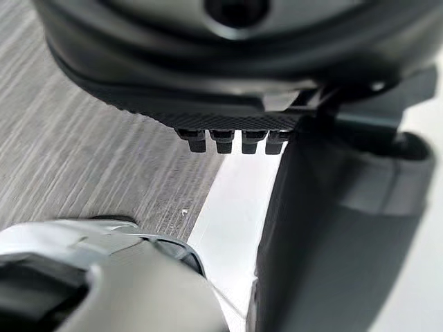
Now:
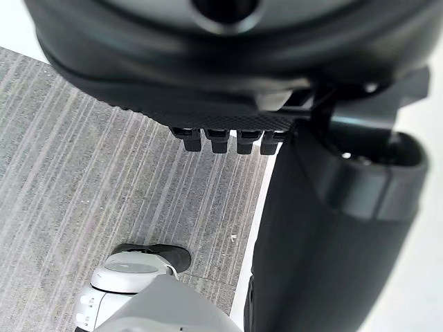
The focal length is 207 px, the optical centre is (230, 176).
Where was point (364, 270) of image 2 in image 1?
moved
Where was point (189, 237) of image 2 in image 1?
[138, 205]
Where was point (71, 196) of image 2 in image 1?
[3, 138]
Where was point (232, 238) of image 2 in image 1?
[183, 212]
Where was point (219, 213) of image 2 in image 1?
[173, 186]
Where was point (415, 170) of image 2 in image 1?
on the gripper
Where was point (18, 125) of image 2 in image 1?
out of view
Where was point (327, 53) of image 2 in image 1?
on the gripper
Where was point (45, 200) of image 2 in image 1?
out of view
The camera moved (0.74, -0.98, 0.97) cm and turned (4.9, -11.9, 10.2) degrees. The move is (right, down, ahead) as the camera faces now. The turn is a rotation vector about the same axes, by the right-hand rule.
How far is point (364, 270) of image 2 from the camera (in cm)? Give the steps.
In image 1: it moved, so can't triangulate
Depth by eye ≈ 5.0 cm
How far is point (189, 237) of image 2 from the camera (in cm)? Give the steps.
In image 1: (138, 205)
Lens distortion: small
Without the rotation = (138, 205) rotated by (-4.9, 11.9, -10.2) degrees = (192, 232)
Disparity in y = 232 − 237 = -5 px, too small to triangulate
Depth by eye ≈ 59.5 cm
